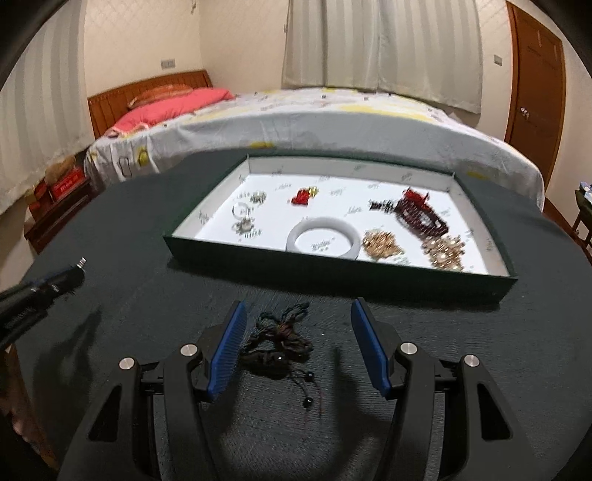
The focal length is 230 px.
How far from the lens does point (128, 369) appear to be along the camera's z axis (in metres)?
0.06

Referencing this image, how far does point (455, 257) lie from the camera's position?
0.18 metres

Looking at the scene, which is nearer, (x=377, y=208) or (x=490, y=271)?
(x=490, y=271)

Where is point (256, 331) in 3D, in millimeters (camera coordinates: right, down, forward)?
(-31, 59, 153)

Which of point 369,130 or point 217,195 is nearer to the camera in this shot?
point 217,195

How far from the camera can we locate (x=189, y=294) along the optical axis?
7.11 inches

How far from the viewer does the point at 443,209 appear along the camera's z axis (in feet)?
0.84

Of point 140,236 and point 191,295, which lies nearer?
point 191,295

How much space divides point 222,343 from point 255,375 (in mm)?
67

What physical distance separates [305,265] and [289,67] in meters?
2.02

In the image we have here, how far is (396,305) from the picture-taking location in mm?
163

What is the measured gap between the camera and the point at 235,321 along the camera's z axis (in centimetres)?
9.8

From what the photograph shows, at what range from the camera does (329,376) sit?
127 millimetres

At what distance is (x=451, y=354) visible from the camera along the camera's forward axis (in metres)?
0.12

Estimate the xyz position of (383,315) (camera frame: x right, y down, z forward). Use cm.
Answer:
(6.3, 5.0, 15.7)

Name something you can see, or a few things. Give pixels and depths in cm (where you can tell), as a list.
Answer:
- dark braided cord bracelet (279, 338)
- tray (333, 272): 16.5 cm
- white bangle (323, 239)

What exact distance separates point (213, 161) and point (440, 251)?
19.00 inches

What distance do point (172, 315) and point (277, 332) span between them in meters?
0.10
